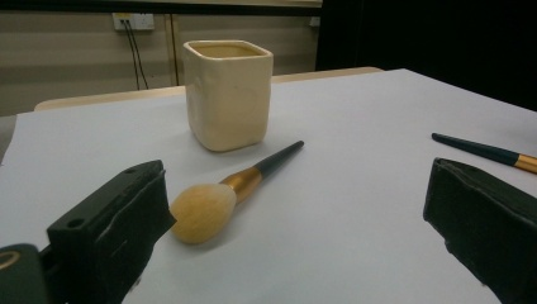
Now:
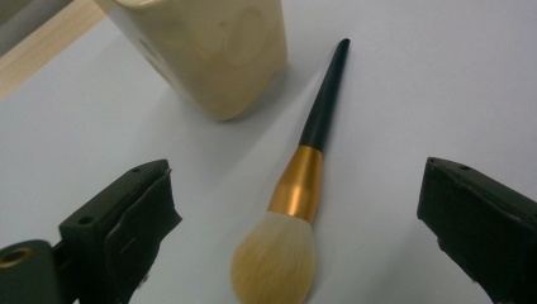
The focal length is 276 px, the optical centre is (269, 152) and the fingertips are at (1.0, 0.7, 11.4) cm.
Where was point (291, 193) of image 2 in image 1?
[234, 179]
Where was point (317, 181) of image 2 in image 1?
[253, 183]
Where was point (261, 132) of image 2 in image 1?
[231, 164]
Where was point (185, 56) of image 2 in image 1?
[212, 90]
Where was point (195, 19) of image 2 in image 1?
[225, 75]
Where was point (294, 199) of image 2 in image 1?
[234, 181]
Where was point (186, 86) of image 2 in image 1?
[202, 114]
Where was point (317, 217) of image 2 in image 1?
[244, 209]
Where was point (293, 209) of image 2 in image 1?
[231, 184]
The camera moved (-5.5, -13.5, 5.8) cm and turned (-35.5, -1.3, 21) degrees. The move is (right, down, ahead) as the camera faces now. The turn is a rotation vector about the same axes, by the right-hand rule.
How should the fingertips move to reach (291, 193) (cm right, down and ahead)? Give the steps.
Match in image 1: (234, 179)
Lens distortion: small
Corrected for the turn = (234, 179) rotated by (35.5, 1.3, -21) degrees = (215, 10)
Parallax in y = 10 - 193 = -183 px
Pixels from centre = 10 - 152 = -142 px
Depth = (focal length * move down - pixels from centre * move ahead) / parallax = (276 * (-13.5) - (-142) * 5.8) / (-183) = (-3726 - (-823.6)) / (-183) = -2902.4 / (-183) = 15.9 cm
Right of the camera = (x - centre x) * depth / focal length = (291 - 269) * 15.9 / 276 = 1.3 cm
Down from the camera = (y - centre y) * depth / focal length = (193 - 152) * 15.9 / 276 = 2.4 cm
From the fingertips = (right, down, depth) - fingertips = (1.3, 2.4, 15.9) - (1.0, 0.7, 11.4) = (0.3, 1.7, 4.5) cm
Between the fingers? no
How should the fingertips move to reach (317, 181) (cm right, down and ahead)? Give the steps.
Match in image 1: (253, 183)
Lens distortion: small
Corrected for the turn = (253, 183) rotated by (35.5, 1.3, -21) degrees = (237, 6)
Parallax in y = 6 - 181 = -175 px
Pixels from centre = 6 - 152 = -146 px
Depth = (focal length * move down - pixels from centre * move ahead) / parallax = (276 * (-13.5) - (-146) * 5.8) / (-175) = (-3726 - (-846.8)) / (-175) = -2879.2 / (-175) = 16.5 cm
Right of the camera = (x - centre x) * depth / focal length = (317 - 269) * 16.5 / 276 = 2.9 cm
Down from the camera = (y - centre y) * depth / focal length = (181 - 152) * 16.5 / 276 = 1.7 cm
From the fingertips = (right, down, depth) - fingertips = (2.9, 1.7, 16.5) - (1.0, 0.7, 11.4) = (1.9, 1.0, 5.1) cm
Between the fingers? no
